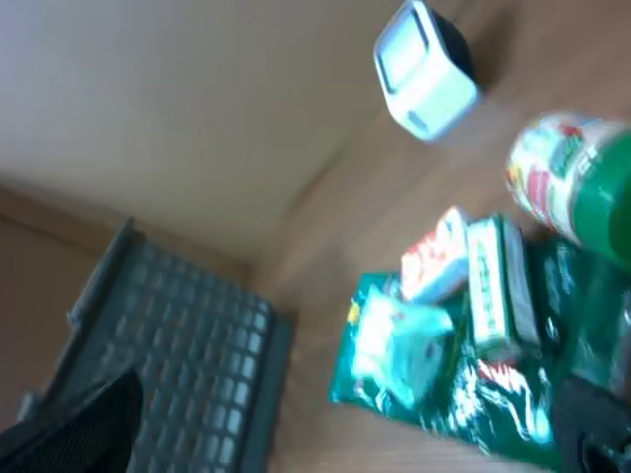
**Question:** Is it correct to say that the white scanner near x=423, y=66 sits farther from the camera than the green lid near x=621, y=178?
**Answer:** yes

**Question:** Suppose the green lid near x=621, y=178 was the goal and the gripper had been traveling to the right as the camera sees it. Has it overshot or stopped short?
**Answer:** stopped short

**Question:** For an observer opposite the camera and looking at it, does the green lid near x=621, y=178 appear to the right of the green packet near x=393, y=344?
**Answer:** no

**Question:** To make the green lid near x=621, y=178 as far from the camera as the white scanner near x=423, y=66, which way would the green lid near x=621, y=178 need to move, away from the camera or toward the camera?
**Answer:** away from the camera

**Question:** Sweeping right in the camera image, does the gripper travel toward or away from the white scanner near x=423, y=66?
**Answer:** toward

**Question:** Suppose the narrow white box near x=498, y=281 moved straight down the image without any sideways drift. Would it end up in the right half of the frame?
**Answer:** yes

